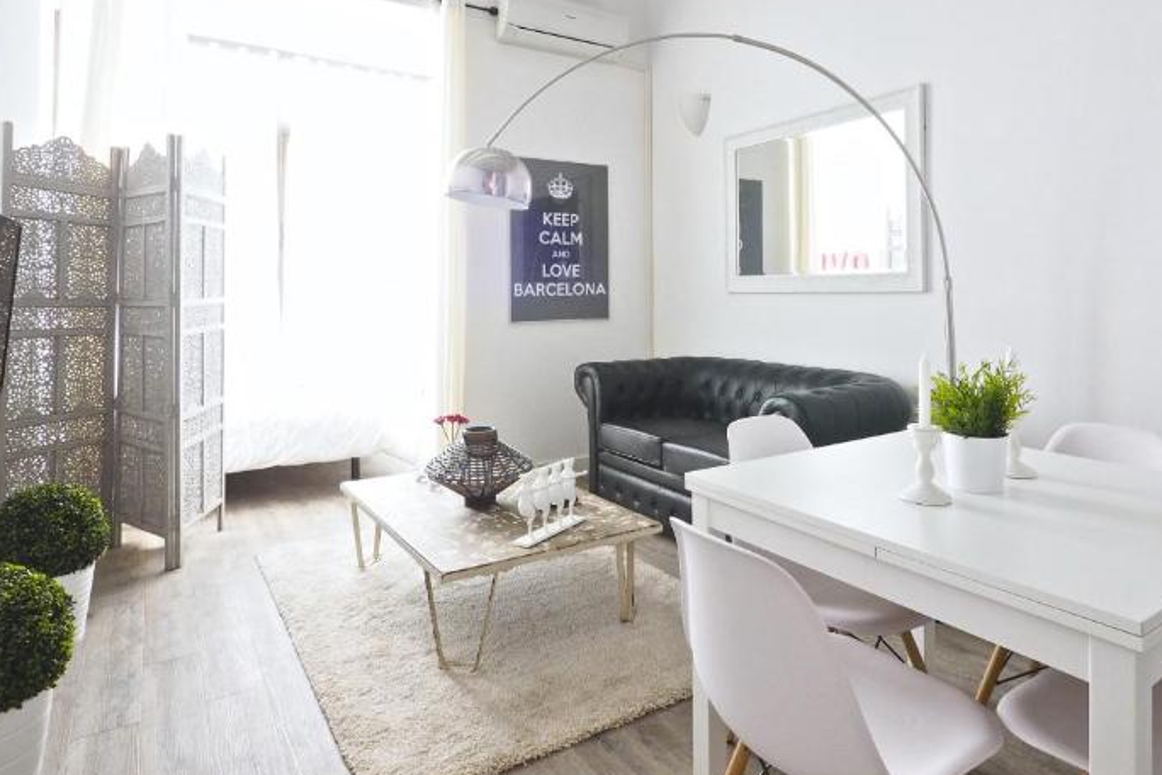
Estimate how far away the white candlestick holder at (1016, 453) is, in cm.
180.5
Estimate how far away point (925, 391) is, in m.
1.652
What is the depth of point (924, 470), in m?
1.564
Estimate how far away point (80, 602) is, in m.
2.508
